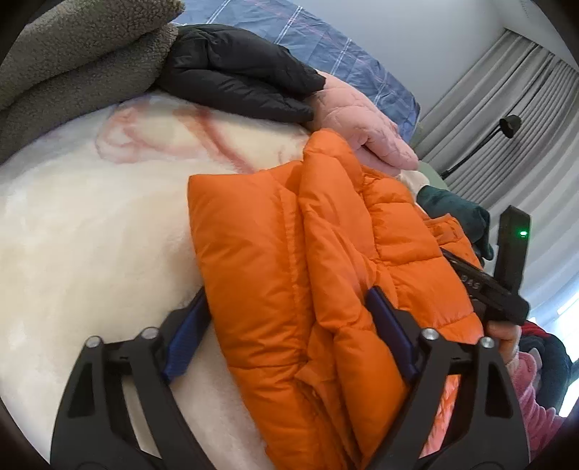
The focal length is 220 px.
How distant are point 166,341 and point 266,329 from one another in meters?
0.04

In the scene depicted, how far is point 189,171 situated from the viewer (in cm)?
13.3

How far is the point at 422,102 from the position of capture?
1.25m

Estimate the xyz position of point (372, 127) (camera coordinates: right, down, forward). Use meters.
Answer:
(0.114, -0.152, 0.271)

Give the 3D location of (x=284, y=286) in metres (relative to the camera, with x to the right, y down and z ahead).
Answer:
(-0.002, 0.019, 0.087)

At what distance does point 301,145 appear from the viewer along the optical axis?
27.4 centimetres

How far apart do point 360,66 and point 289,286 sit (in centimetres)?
125.4

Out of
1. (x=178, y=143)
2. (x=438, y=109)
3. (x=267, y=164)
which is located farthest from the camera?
(x=438, y=109)

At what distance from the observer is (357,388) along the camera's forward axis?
6.2cm

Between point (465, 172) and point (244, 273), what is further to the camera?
point (465, 172)

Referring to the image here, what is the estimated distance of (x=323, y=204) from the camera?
0.10 m

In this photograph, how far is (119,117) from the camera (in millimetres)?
127

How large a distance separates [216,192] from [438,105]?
1975mm

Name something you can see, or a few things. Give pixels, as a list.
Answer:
- bed (91, 224)

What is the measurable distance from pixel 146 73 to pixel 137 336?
0.23 meters

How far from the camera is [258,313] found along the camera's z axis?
0.08 m

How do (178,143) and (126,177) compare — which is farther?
(178,143)

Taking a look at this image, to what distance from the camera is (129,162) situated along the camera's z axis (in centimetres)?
11.0
